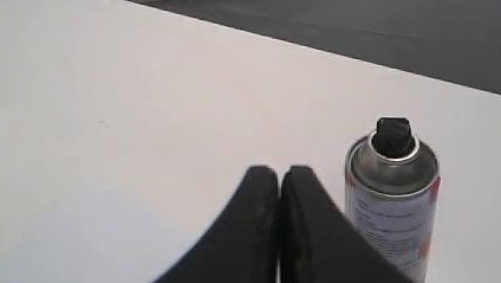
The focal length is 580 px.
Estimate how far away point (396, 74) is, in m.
0.71
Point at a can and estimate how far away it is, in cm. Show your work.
Pixel: (396, 211)
Endpoints: (345, 190), (435, 205)
Span in the image = sqrt((435 - 345)^2 + (205 - 190)^2) = 91 px
Real span: about 5.7 cm
Distance = focal length * real span / span in the image = 580 * 5.7 / 91 = 36.3 cm
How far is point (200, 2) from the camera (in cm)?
119.2
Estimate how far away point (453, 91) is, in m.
0.67
